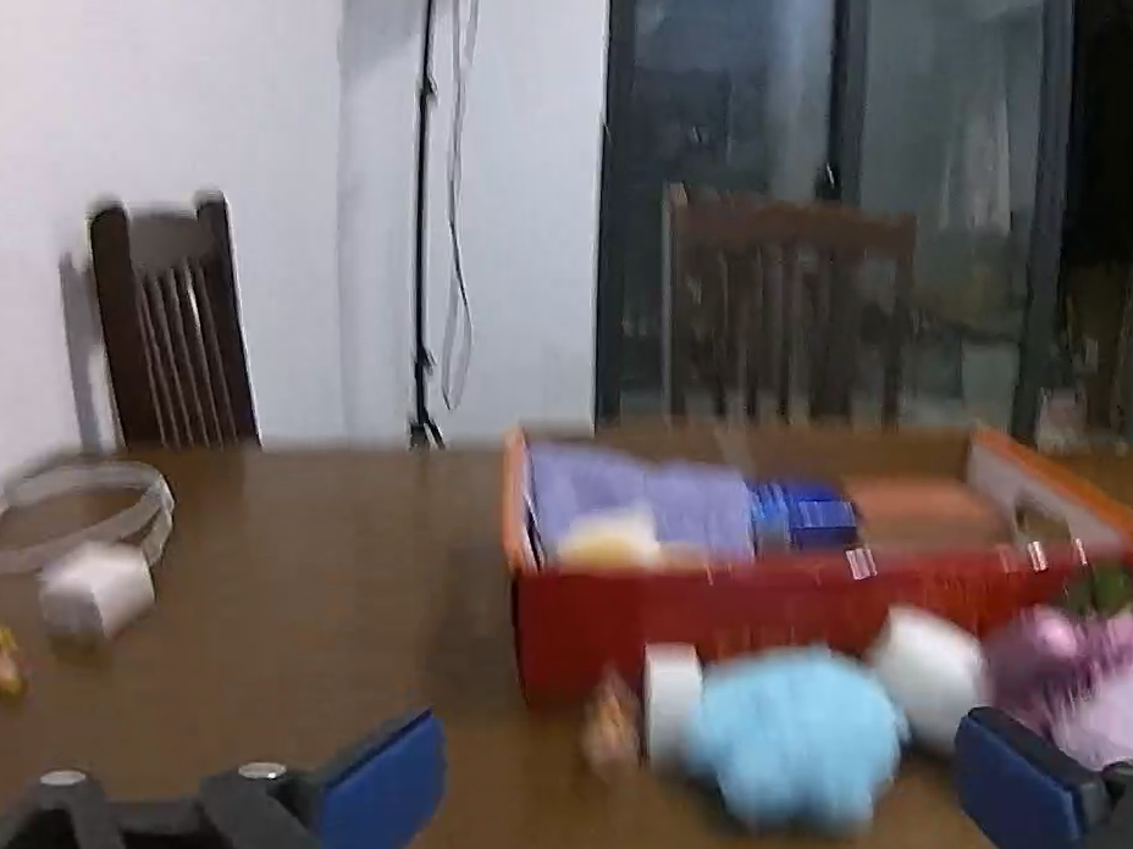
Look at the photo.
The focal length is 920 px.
The blue plush located at (x=799, y=737) measures 3.2 in across.
The range from the camera to the purple cloth located at (x=696, y=505) is 21.9 in.
Of the two, the orange box located at (x=581, y=621) and the blue plush located at (x=799, y=737), the one nearest the camera is the blue plush.
